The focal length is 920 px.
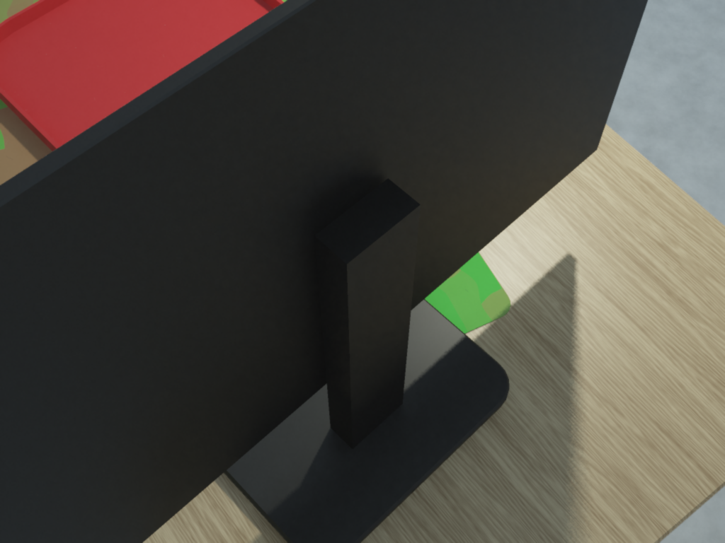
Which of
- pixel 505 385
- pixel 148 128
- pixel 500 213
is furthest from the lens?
pixel 505 385

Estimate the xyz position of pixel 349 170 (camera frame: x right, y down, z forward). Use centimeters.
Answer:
(-0.7, -5.2, 47.1)

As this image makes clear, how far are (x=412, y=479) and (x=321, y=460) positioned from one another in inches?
2.78

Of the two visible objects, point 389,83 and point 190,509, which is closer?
point 389,83

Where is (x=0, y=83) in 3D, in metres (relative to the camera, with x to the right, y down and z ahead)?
(-0.362, -0.189, 0.916)

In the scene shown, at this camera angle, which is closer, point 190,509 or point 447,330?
point 190,509

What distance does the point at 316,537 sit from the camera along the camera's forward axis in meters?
0.67

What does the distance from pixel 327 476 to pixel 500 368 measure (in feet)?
0.54

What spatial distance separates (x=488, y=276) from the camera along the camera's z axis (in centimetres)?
80.0

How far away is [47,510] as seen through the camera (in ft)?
1.54

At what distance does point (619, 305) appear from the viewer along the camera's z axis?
2.580 feet

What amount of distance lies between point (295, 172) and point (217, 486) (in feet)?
1.15

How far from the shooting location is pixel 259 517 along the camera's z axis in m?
0.69

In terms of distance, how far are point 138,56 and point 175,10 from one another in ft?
0.24

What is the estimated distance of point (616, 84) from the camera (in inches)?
27.18

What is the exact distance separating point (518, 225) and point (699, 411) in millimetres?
222

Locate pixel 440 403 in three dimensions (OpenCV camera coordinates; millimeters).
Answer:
(62, 105, 727)

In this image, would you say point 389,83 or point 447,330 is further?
point 447,330

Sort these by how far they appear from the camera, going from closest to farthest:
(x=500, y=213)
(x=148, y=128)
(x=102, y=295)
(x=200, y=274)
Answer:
(x=148, y=128) < (x=102, y=295) < (x=200, y=274) < (x=500, y=213)

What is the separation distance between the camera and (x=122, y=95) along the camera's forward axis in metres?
0.91

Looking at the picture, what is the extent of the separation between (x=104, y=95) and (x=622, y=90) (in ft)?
4.34

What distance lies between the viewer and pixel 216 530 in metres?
0.69

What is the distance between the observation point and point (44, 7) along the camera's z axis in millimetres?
961
